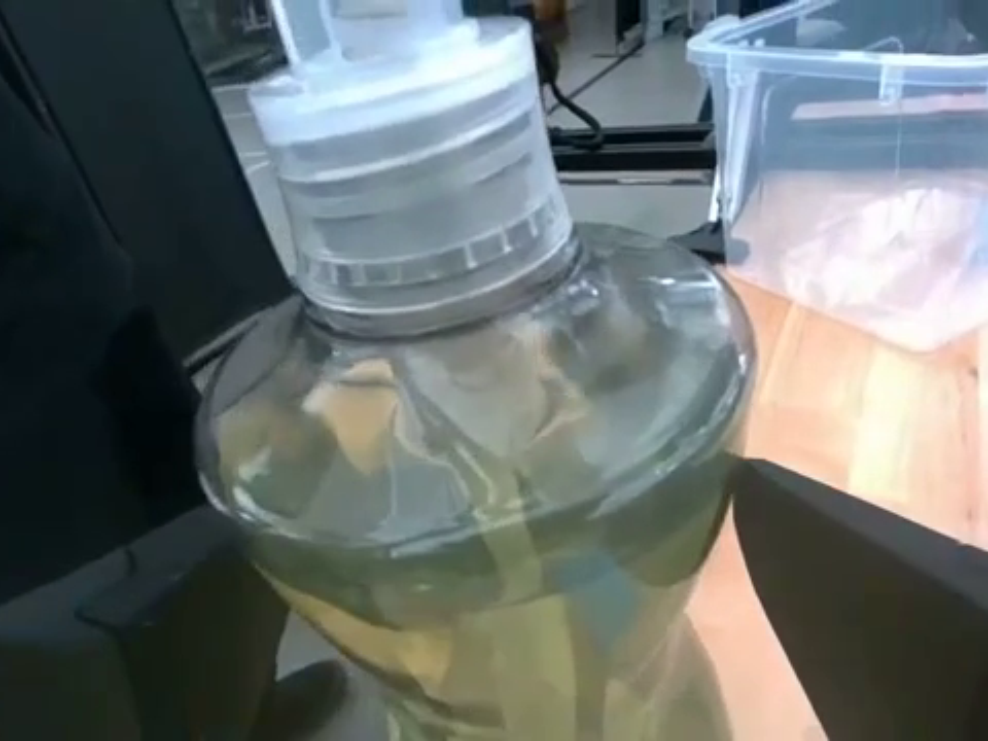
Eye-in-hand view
**what sideways move puts the gripper in line with the soap bottle near (470, 453)?**
Left: 1.0cm

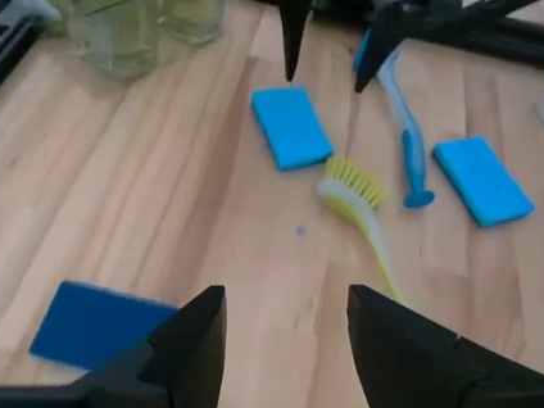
**what sideways move puts the gripper in line with the dark blue sponge near (100, 323)?**
Left: 13.1cm

